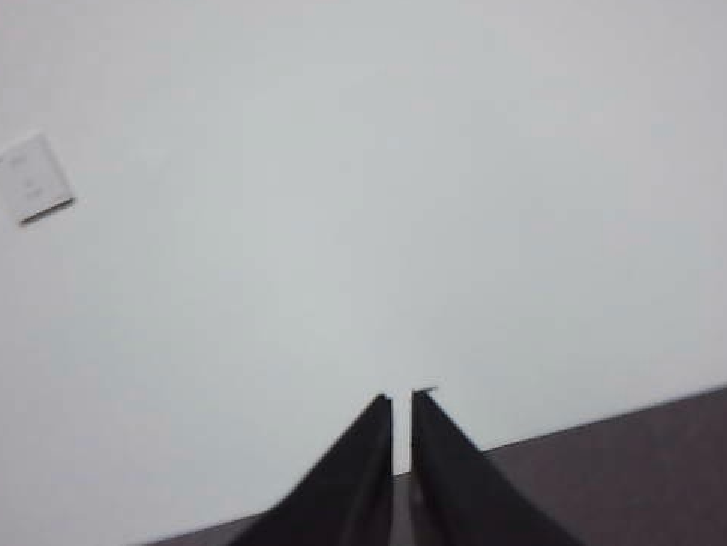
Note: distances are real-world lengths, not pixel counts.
distance from pixel (54, 357) to pixel (104, 446): 138 mm
measured depth of pixel (266, 416): 893 mm
camera range to pixel (693, 404): 741 mm
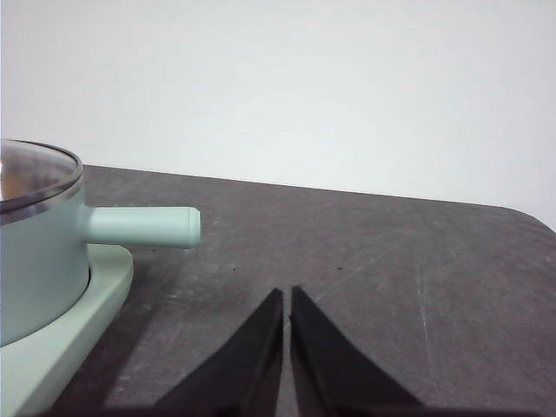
distance from pixel (243, 334) to pixel (393, 331): 322 mm
measured depth of pixel (243, 334): 91 mm
camera range to pixel (202, 248): 491 mm
